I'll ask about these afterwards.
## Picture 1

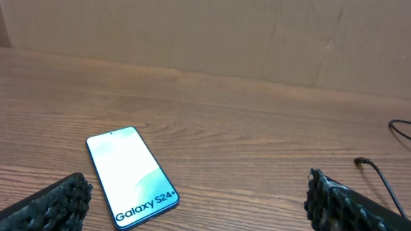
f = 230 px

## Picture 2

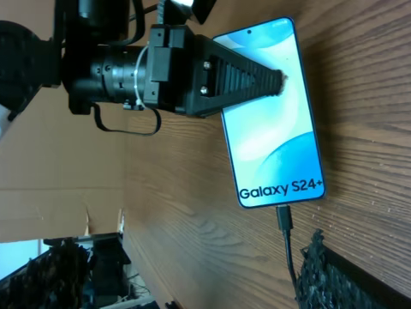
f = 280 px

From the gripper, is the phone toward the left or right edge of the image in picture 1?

Left

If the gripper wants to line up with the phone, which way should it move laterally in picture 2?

Right

